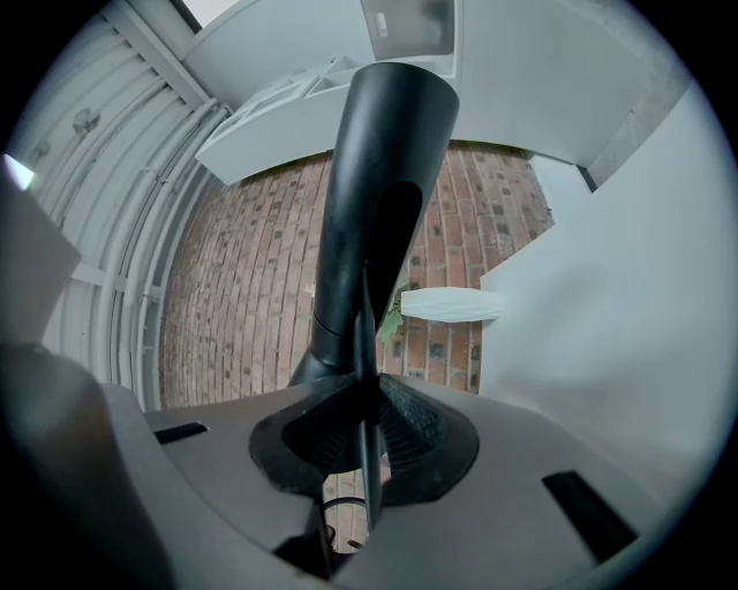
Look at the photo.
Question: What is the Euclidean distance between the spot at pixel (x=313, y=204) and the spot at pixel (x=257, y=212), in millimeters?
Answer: Just about 310 mm.

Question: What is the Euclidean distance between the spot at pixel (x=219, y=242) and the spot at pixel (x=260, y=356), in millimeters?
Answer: Just about 644 mm.

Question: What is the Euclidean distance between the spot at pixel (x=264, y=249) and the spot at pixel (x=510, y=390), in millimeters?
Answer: Just about 858 mm.

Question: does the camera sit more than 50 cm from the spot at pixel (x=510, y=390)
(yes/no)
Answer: No.

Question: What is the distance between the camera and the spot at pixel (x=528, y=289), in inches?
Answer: I'd estimate 8.6 in.

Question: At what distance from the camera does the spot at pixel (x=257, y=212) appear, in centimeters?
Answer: I'd say 69.2 cm.

